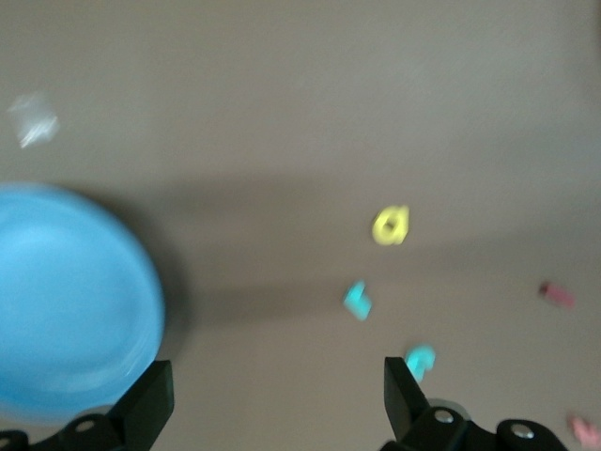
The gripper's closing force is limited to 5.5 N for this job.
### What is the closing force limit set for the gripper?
5.5 N

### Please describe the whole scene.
A plain greyish-brown surface is seen from above, with a round blue dish partly in view on the left and several small yellow, light blue and pinkish pieces scattered on the right. A small clear, shiny item lies near the upper left. Black gripper parts show along the bottom edge, and the picture is a little blurry.

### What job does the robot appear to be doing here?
Probably picking up small scattered items

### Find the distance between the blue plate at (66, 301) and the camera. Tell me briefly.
I'd say 30.7 centimetres.

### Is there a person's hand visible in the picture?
No, there is no hand in view.

